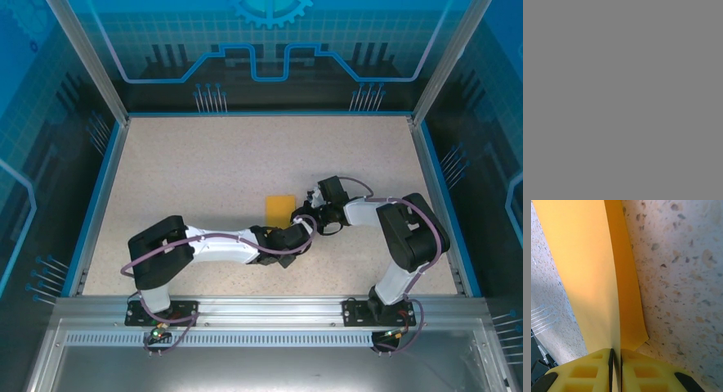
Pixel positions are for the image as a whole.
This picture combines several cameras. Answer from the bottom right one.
(1) How far are the pincers' tips from the layers near (617, 368)?
Solution: 0.011 metres
